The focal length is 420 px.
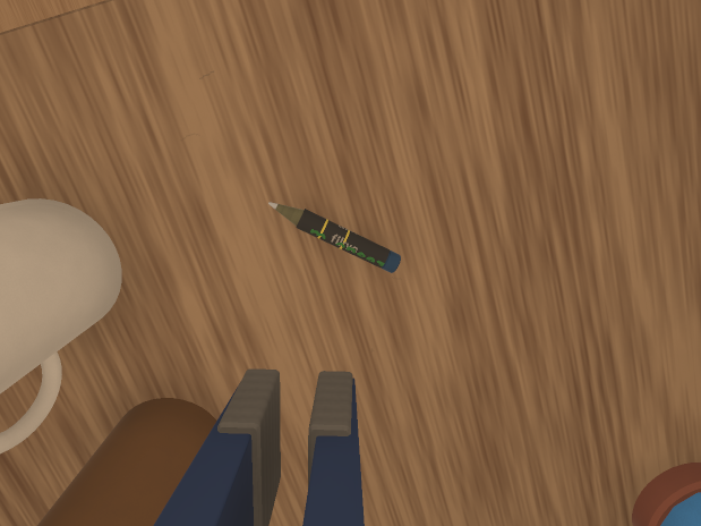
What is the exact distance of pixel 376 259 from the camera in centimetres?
26.5

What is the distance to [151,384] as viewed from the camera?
0.302 m

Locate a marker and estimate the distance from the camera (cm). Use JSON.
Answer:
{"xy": [340, 237], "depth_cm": 26.1}

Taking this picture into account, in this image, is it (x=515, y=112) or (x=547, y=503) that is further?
(x=547, y=503)

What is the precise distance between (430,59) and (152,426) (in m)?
0.285

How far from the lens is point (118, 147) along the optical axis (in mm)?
256

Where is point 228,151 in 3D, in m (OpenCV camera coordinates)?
(-0.075, -0.068, 0.258)

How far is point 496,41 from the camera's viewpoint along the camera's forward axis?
0.795 ft

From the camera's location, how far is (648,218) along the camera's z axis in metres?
0.275

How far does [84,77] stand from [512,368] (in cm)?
33.3

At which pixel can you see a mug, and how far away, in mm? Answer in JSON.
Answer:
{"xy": [24, 305], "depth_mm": 196}

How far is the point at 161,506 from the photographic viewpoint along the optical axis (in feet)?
0.761

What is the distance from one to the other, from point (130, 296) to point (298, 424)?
0.146 m

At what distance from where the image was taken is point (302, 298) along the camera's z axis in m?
0.286

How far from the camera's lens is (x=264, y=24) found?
0.780 ft

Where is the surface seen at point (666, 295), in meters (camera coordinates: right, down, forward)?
(0.223, 0.023, 0.291)

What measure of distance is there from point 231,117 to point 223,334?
14.3 centimetres

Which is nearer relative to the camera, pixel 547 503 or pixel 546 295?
pixel 546 295

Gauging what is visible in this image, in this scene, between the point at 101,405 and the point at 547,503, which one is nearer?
the point at 101,405
